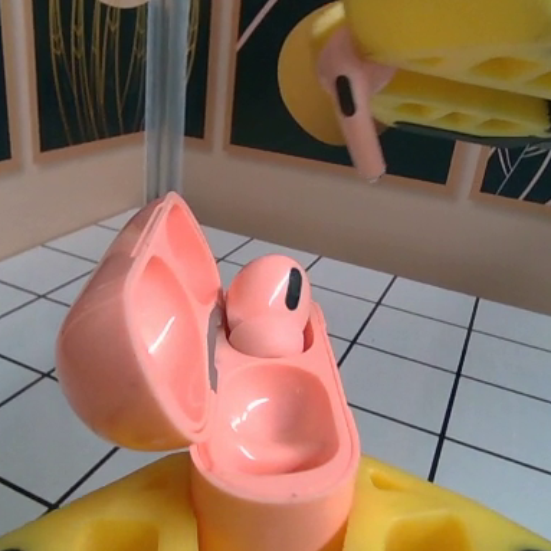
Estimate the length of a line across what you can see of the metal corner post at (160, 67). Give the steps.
Real span ≈ 5.7 cm
Endpoints: (146, 67), (186, 69)
Span in pixels = √((186 - 146)² + (69 - 67)²) = 40 px
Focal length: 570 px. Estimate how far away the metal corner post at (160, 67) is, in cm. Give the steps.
Depth = focal length × real span / span in pixels = 570 × 5.7 / 40 = 81.2 cm
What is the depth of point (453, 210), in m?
0.724
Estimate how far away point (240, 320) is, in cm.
9.2
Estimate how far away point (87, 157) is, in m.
0.737
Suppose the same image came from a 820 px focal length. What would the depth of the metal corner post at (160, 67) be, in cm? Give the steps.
Depth = focal length × real span / span in pixels = 820 × 5.7 / 40 = 116.8 cm
